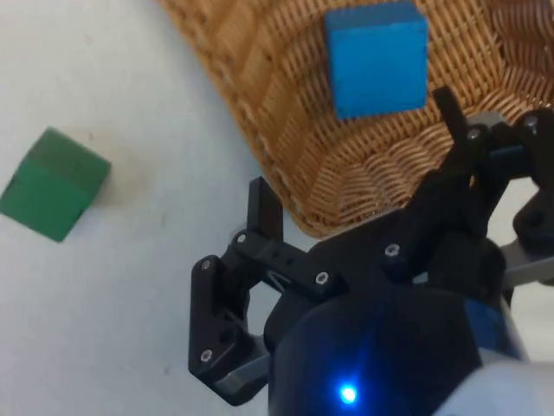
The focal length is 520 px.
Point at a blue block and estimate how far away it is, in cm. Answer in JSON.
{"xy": [377, 57], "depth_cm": 28.1}
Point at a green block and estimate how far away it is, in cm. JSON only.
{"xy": [54, 185], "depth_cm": 34.1}
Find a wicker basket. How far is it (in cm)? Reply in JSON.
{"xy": [260, 78], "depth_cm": 31.8}
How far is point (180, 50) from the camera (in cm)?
34.5
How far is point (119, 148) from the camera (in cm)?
38.3
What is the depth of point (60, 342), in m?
0.491
